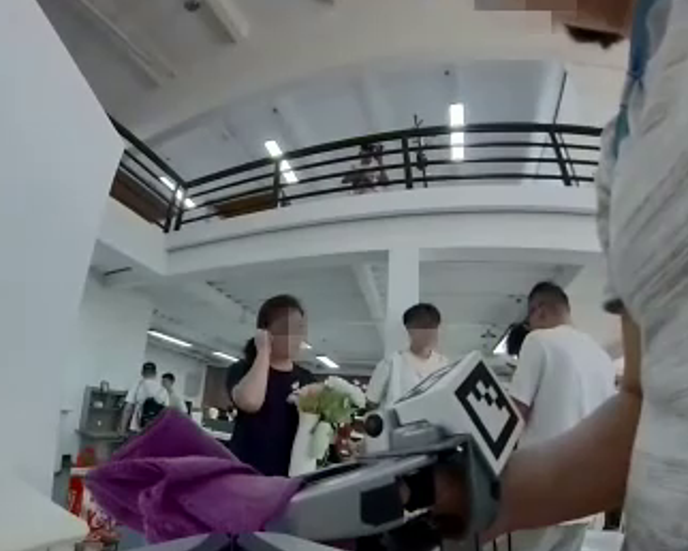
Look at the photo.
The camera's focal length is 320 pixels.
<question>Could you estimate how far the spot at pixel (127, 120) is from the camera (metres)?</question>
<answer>approximately 4.667 metres</answer>
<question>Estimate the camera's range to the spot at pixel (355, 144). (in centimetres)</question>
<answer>approximately 341.4 centimetres</answer>
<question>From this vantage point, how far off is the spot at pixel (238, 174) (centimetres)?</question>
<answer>approximately 365.5 centimetres</answer>
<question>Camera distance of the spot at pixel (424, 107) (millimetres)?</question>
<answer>approximately 4611 millimetres</answer>
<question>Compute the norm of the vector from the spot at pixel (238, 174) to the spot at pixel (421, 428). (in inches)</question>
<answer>approximately 152.6 inches</answer>
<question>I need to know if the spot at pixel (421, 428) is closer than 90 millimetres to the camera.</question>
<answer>no</answer>
